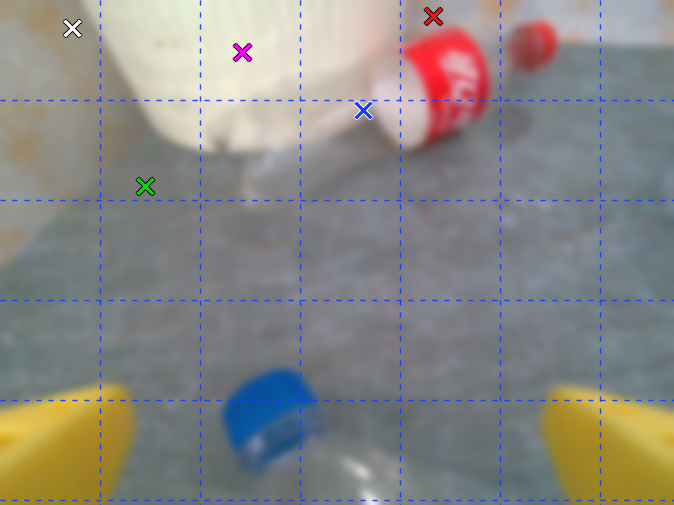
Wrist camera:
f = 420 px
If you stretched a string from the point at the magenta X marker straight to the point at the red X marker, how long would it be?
Somewhere around 24.3 centimeters.
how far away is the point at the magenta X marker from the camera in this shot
Approximately 23.5 centimeters.
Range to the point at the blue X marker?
Maybe 23.0 centimeters.
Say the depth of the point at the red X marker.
I'd estimate 39.2 centimeters.
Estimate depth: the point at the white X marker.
Maybe 31.6 centimeters.
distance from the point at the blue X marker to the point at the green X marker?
The distance is about 16.0 centimeters.
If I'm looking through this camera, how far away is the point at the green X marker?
Around 28.4 centimeters.
